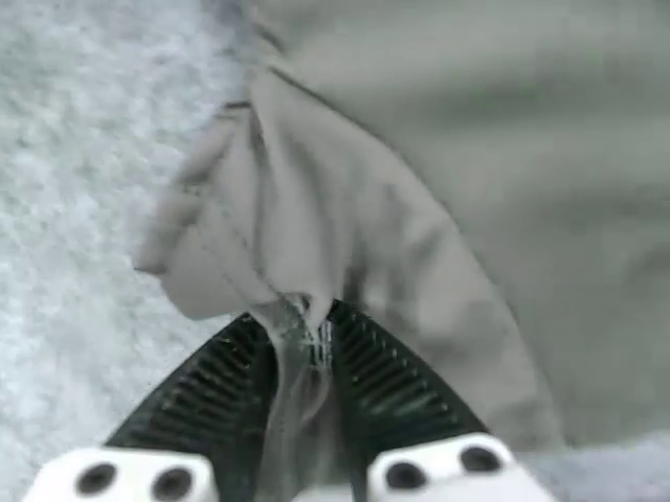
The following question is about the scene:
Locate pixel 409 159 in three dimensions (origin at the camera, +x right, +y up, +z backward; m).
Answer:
(0.020, 0.020, -0.115)

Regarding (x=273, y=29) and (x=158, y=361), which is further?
(x=158, y=361)

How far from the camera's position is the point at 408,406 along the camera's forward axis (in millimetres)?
92

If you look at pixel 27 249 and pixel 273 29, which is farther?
pixel 27 249

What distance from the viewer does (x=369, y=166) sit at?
11.4 centimetres

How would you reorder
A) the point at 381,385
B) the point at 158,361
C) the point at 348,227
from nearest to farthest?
the point at 381,385 → the point at 348,227 → the point at 158,361

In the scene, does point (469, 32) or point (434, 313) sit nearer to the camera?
point (469, 32)

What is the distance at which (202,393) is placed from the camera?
0.093 m

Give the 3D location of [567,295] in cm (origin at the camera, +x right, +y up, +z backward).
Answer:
(6.6, -1.4, -13.1)

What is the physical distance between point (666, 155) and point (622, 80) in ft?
0.073

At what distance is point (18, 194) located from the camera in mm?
120

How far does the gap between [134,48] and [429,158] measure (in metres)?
0.071

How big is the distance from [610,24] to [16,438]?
0.203 m

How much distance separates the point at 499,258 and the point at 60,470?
0.345 feet

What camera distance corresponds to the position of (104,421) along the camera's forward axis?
15.2 centimetres

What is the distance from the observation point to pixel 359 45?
0.103 meters

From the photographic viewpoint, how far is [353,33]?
10.3 centimetres

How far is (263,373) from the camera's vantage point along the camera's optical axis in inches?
4.12

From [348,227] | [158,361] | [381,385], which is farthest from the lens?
[158,361]

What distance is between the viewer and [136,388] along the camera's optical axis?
0.481 ft

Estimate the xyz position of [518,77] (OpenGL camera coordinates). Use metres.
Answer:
(0.042, 0.037, -0.106)

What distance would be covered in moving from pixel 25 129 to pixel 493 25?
10.9 centimetres

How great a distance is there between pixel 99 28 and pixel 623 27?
0.113 meters
